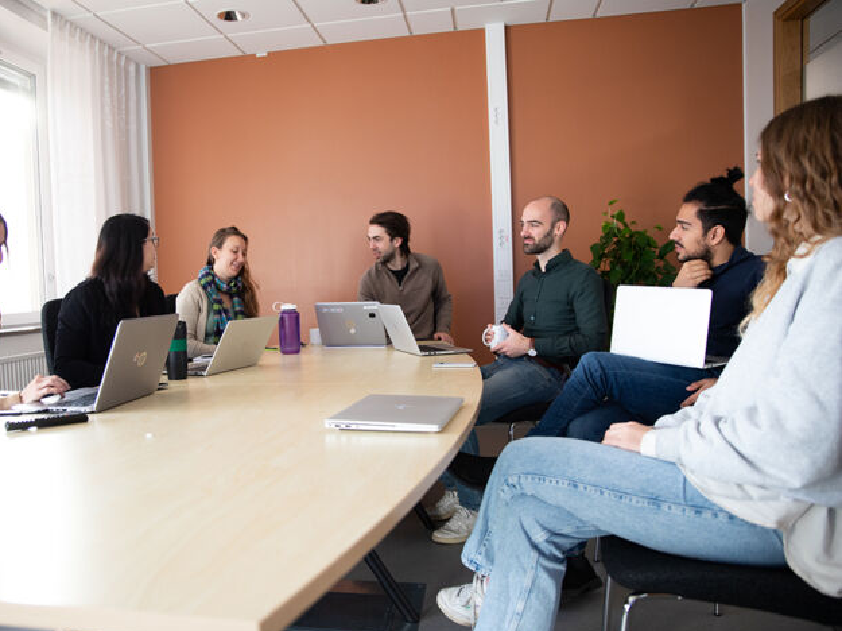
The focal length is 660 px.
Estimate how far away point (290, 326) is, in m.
2.95
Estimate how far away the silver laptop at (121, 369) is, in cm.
170.6
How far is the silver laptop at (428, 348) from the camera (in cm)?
270.7
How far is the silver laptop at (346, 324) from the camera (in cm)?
300.0
